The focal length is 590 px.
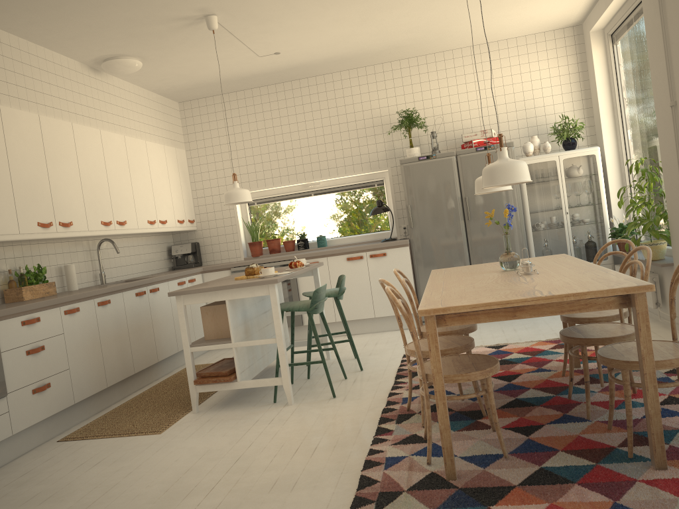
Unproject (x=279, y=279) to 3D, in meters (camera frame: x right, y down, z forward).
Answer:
(-0.40, 0.20, 3.93)

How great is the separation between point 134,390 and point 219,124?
10.9 ft

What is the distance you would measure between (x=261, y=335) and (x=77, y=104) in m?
2.56

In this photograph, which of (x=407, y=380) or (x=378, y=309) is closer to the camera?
(x=407, y=380)

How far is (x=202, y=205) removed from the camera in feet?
23.1

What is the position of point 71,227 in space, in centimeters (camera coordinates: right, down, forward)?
(-215, -18, 472)

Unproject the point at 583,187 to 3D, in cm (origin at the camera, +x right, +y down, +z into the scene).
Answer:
(241, -62, 579)

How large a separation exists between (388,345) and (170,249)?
305cm

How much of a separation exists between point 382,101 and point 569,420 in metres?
4.43

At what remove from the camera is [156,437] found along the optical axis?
12.1ft

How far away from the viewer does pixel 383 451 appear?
2868mm

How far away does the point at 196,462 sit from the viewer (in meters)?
3.14

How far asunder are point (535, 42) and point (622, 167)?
1.60m

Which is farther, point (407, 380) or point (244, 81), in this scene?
point (244, 81)

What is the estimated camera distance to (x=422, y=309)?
240 cm

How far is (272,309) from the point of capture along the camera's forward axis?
395 cm

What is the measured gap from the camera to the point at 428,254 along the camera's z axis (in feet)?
19.8

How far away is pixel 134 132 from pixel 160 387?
258 centimetres

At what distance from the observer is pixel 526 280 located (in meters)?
2.83

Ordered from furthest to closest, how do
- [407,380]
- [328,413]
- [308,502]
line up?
[407,380] > [328,413] > [308,502]

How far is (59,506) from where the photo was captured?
2814 mm

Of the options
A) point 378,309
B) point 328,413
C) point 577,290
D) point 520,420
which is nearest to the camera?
point 577,290
